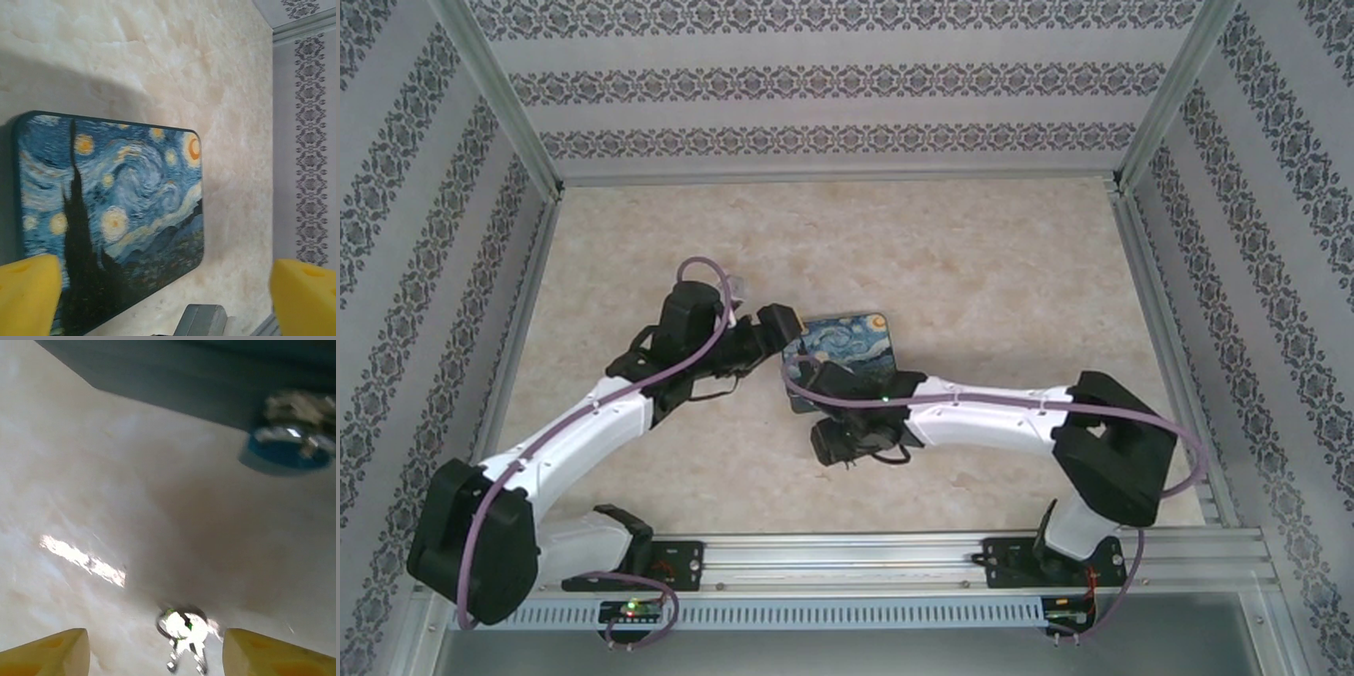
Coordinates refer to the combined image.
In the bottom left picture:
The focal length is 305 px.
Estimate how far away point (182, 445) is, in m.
0.120
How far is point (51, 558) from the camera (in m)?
0.138
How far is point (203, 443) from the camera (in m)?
0.118
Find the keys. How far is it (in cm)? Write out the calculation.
Location: (184, 638)
Opposite edges: (182, 607), (201, 675)
Apparent span = √((201 − 182)² + (675 − 607)²) = 71 px
True span ≈ 3.2 cm
Distance = focal length × true span / apparent span = 305 × 3.2 / 71 = 13.7 cm
